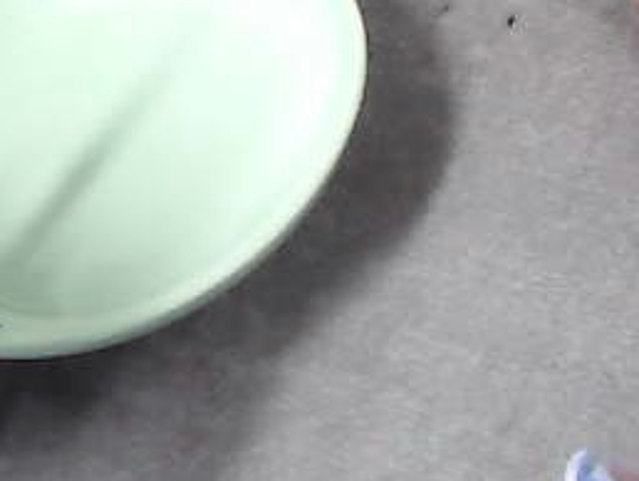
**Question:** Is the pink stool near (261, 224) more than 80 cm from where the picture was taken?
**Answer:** Pink stool not found

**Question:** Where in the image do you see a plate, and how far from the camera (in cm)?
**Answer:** (110, 125), 43.8 cm

